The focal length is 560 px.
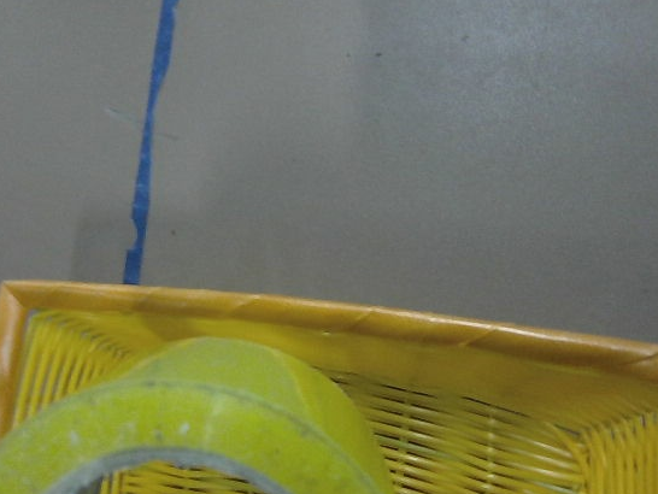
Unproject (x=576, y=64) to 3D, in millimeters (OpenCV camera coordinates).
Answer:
(114, -84, 260)

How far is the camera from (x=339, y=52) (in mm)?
284

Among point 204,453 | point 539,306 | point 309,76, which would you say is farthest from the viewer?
point 309,76

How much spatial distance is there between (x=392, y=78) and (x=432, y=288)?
0.345 feet

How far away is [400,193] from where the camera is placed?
0.896ft

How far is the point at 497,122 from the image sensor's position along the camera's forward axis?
0.265 meters

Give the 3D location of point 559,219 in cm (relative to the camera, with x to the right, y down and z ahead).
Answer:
(10.6, -1.2, 25.7)

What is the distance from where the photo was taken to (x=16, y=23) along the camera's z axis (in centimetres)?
32.6

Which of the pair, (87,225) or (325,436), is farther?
(87,225)

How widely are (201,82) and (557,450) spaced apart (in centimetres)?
24.9

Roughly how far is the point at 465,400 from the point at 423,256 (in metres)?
0.069

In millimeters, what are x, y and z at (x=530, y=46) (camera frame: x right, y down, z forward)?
(95, -94, 265)

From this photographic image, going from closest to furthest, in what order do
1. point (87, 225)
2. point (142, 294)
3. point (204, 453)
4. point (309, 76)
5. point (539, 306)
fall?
point (204, 453) → point (142, 294) → point (539, 306) → point (309, 76) → point (87, 225)

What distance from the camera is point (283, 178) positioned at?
0.286 metres

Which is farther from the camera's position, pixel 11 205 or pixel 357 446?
pixel 11 205

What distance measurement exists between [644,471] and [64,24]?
35.9 cm

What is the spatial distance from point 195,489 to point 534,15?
28.1 centimetres

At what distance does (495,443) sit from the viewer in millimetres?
245

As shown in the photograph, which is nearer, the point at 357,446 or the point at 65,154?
the point at 357,446

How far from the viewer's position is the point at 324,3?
0.287 m

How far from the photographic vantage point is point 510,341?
18.9 centimetres

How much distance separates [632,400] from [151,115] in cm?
26.3

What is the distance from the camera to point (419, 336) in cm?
19.7
